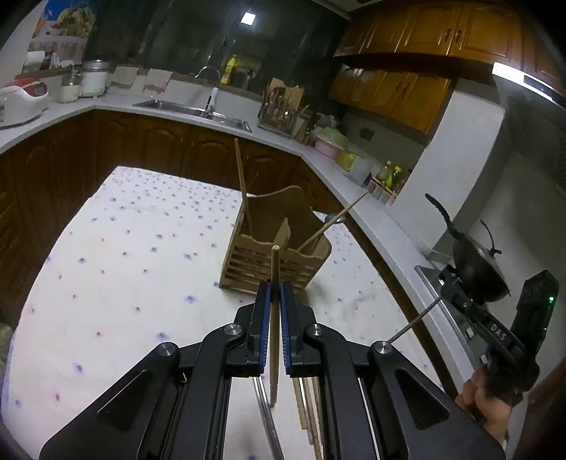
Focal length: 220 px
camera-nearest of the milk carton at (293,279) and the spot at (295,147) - not visible
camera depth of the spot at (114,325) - 22cm
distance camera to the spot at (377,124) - 144cm
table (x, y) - (142,265)
